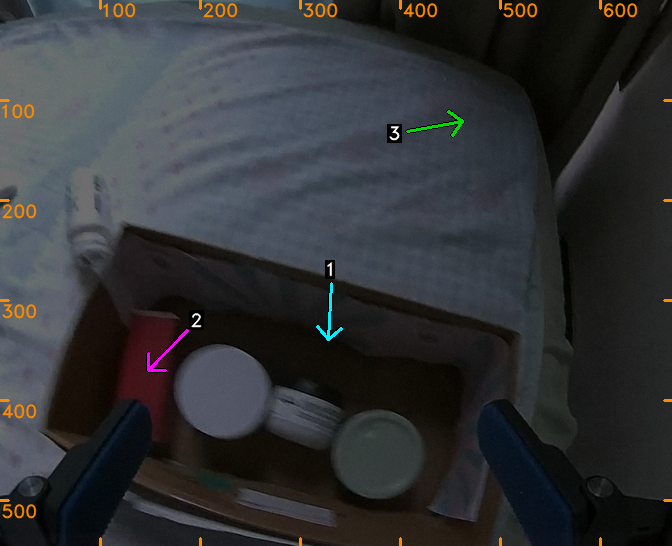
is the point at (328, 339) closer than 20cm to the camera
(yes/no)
no
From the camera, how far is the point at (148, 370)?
26.7cm
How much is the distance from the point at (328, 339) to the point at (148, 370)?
15.3cm
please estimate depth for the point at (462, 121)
49.2cm
